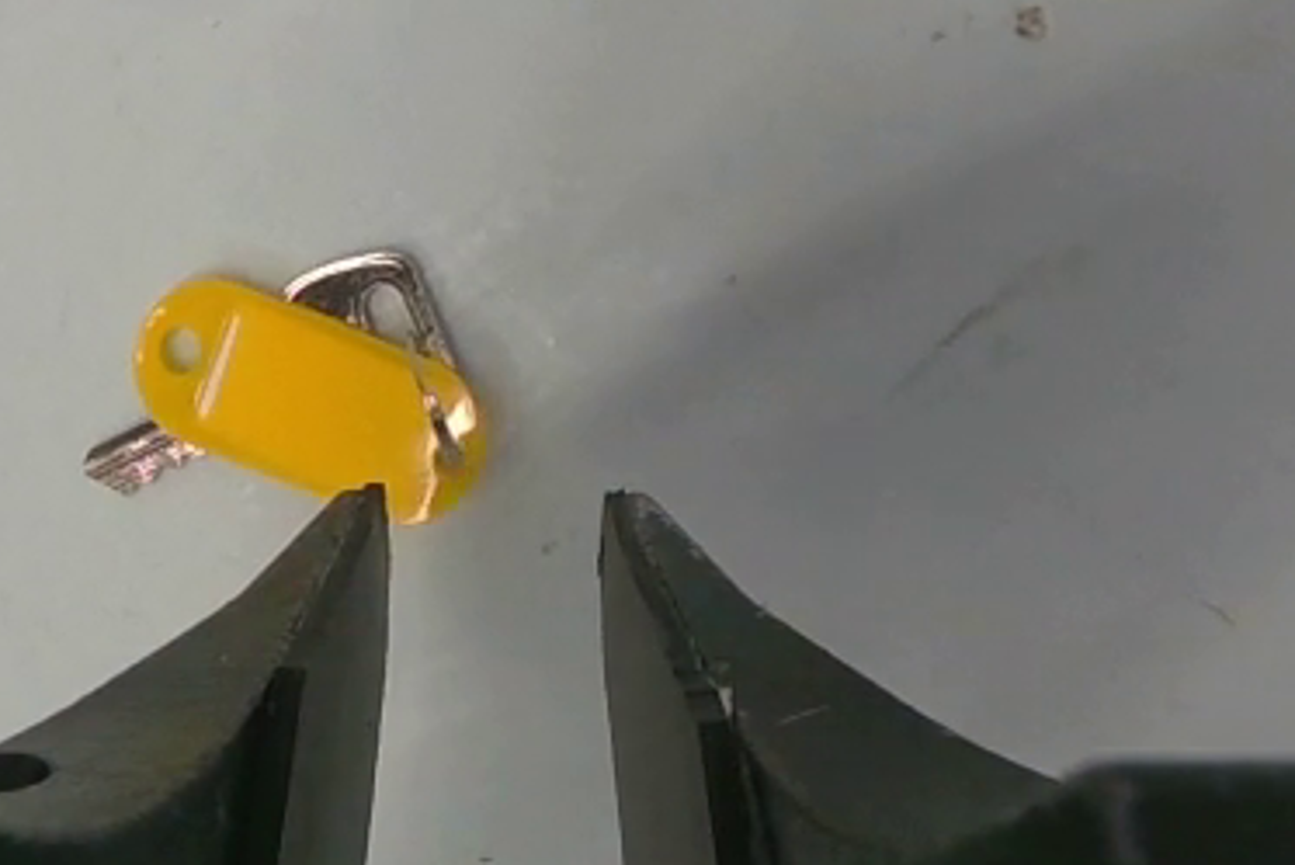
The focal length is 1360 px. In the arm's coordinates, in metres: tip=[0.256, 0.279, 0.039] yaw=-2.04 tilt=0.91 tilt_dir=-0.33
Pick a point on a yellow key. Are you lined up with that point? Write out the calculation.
Yellow key: at (258, 376)
Spot straight below the gripper: (527, 500)
Gap right in the picture ~ -0.034 m
Gap up in the picture ~ 0.015 m
Picture right, in the arm's axes = (cos(yaw), sin(yaw)) = (cos(-2.04), sin(-2.04)) = (-0.452, -0.892)
Picture up, in the arm's axes = (-sin(yaw), cos(yaw)) = (0.892, -0.452)
Move = gap right * picture right + gap up * picture up = -0.034 * (-0.452, -0.892) + 0.015 * (0.892, -0.452) = (0.029, 0.024) m
Target = tip + move = (0.256, 0.279) + (0.029, 0.024) = (0.285, 0.303) m
Length of the move = sqrt(0.029**2 + 0.024**2) = 0.038 m
Lined up (within 0.02 m)? 0.038 >= 0.02, so no
